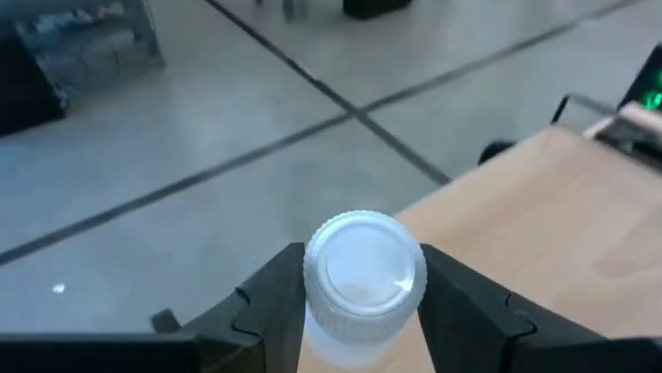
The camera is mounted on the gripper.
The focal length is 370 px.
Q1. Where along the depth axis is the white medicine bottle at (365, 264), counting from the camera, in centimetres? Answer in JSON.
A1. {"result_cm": 9.1}

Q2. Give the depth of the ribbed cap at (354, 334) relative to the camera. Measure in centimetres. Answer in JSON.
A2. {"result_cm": 9.0}

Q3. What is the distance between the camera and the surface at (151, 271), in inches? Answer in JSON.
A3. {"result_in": 56.0}

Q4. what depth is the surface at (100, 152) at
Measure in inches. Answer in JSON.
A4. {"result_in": 77.2}

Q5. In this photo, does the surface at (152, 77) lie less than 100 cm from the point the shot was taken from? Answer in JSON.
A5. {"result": false}

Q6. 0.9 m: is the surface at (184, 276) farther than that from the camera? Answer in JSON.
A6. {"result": true}

